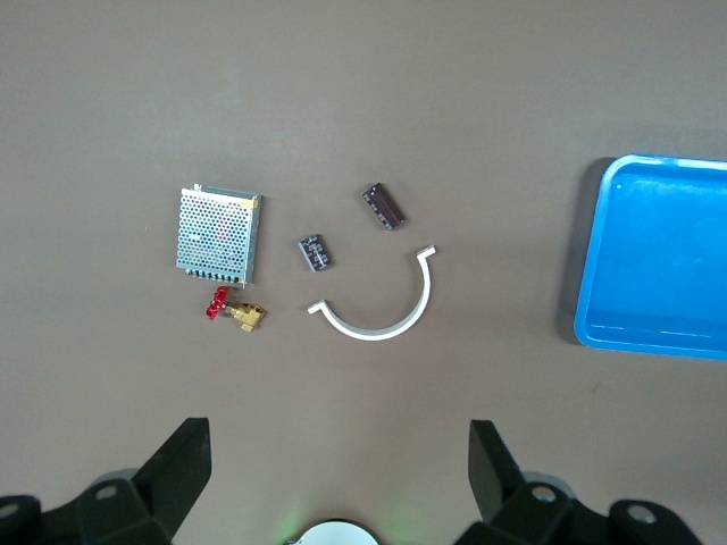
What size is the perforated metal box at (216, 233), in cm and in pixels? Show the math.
Physical size ~ 12.4 cm
Endpoints: (211, 278), (222, 189)
Size in pixels = sqrt((222 - 211)**2 + (278 - 189)**2) = 90 px
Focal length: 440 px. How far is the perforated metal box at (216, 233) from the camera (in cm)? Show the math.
Depth = focal length * physical size / size in pixels = 440 * 12.4 / 90 = 60.6 cm
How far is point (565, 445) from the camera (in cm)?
67.6
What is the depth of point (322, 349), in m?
0.66
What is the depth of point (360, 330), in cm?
64.5
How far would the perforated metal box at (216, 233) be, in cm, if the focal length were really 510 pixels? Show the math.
Depth = focal length * physical size / size in pixels = 510 * 12.4 / 90 = 70.3 cm
